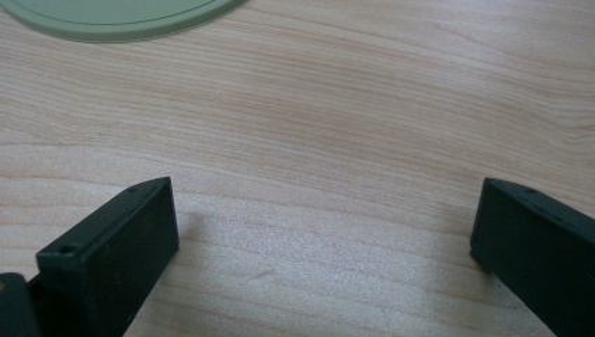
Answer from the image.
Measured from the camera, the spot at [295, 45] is 0.14 m away.
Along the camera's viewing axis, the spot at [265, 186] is 0.11 m out.
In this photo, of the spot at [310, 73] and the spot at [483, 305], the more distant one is the spot at [310, 73].
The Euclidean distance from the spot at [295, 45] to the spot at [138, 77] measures 0.07 m.
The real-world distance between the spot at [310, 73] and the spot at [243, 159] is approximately 0.05 m.
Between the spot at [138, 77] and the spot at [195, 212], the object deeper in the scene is the spot at [138, 77].
